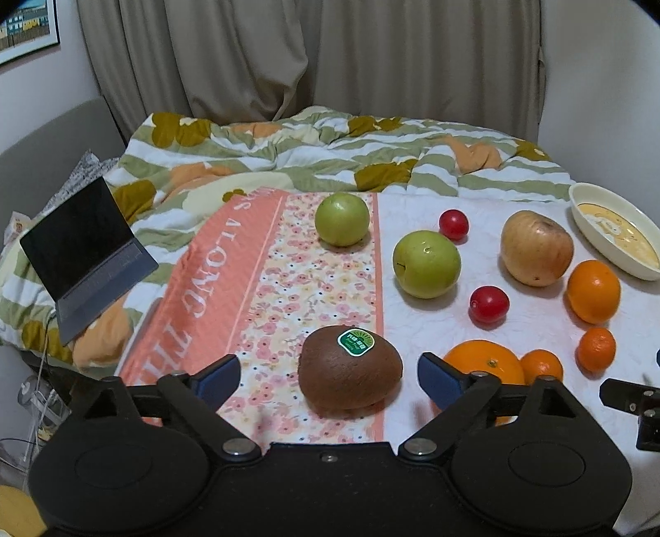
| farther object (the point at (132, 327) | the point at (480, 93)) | the point at (480, 93) |
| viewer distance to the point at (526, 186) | 73.0 centimetres |
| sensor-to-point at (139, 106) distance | 111.5 centimetres |
